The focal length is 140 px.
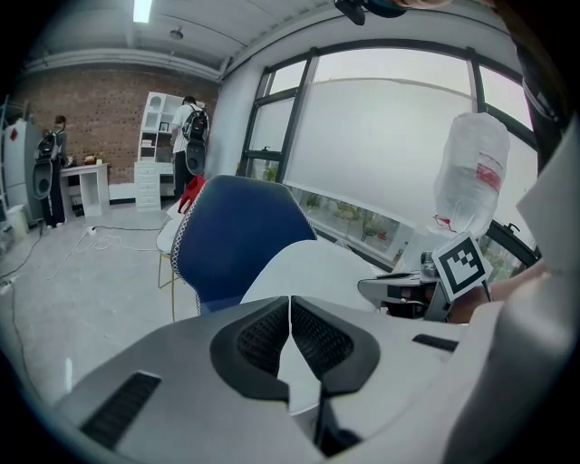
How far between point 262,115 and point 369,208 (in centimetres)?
202.5

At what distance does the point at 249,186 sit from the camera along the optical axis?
386 mm

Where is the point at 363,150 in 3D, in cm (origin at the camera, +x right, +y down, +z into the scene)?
(66.3, -70.7, 104.7)

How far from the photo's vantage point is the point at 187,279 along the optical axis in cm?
28.6

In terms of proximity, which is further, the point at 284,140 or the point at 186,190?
the point at 284,140

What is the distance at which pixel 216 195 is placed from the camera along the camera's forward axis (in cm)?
32.5

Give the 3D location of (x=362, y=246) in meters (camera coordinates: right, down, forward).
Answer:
(0.716, 0.160, 1.248)

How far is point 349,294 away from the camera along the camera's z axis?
0.223 m

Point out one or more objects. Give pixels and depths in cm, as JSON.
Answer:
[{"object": "cushion", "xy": [237, 237], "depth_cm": 36.6}]

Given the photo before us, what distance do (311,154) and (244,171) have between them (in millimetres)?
1268

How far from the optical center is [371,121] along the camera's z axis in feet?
3.083

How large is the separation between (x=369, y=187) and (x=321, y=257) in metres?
1.125

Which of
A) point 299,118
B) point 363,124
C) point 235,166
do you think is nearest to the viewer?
point 363,124

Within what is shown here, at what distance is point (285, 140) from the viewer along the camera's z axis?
4.705 ft

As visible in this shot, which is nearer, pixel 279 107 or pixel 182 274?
pixel 182 274

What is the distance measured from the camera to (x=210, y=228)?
1.022 feet

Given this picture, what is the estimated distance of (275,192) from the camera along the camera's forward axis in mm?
446

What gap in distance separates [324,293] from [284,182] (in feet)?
5.104
